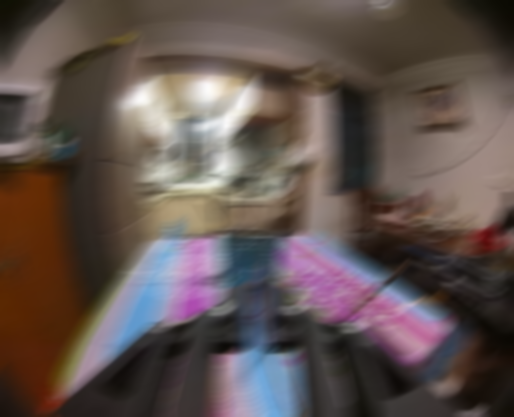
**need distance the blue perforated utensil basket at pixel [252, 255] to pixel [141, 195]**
around 108.9 centimetres

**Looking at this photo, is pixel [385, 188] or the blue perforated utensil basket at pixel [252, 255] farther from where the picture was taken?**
pixel [385, 188]

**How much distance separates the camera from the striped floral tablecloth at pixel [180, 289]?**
around 45.0 centimetres

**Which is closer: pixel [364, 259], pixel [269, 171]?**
pixel [364, 259]

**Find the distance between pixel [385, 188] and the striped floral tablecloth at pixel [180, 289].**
around 243.1 centimetres

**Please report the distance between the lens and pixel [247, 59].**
around 134.8 centimetres

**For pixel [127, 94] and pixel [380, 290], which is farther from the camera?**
pixel [127, 94]

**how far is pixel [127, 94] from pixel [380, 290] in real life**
around 137.7 centimetres

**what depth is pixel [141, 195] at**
around 118.9 centimetres

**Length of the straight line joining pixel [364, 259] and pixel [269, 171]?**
around 155.3 centimetres

